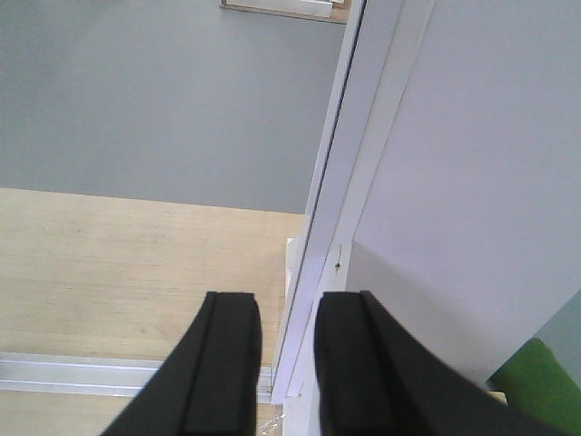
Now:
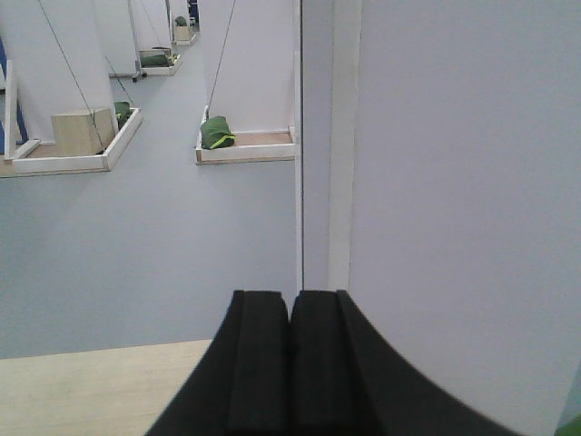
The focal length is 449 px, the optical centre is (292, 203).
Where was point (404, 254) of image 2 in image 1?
[418, 211]
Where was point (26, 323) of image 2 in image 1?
[39, 156]
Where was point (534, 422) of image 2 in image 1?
[489, 353]
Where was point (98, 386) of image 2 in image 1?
[106, 231]
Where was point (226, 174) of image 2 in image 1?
[251, 26]
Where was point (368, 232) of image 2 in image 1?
[388, 187]
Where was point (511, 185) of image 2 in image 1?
[547, 169]
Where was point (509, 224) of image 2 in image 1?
[530, 203]
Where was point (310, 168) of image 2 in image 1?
[347, 122]
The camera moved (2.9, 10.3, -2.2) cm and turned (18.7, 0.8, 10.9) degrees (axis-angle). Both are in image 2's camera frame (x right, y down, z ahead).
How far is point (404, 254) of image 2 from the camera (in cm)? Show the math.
Same point in image 1: (418, 211)
Lens distortion: small
Corrected for the turn = (418, 211) rotated by (-18.7, -0.8, -10.9) degrees = (431, 337)
Disparity in y = 337 - 254 = 83 px
Pixels from centre = 337 - 203 = 134 px
Depth = (focal length · move down - pixels from centre · move ahead) / disparity = (449 · 10.3 - 134 · (-2.2)) / 83 = (4624.7 - (-294.8)) / 83 = 4919.5 / 83 = 59.3 cm
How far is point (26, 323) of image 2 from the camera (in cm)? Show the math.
Same point in image 1: (39, 156)
Lens distortion: small
Corrected for the turn = (39, 156) rotated by (-18.7, -0.8, -10.9) degrees = (31, 356)
Disparity in y = 356 - 323 = 33 px
Pixels from centre = 356 - 203 = 153 px
Depth = (focal length · move down - pixels from centre · move ahead) / disparity = (449 · 10.3 - 153 · (-2.2)) / 33 = (4624.7 - (-336.6)) / 33 = 4961.3 / 33 = 150.3 cm
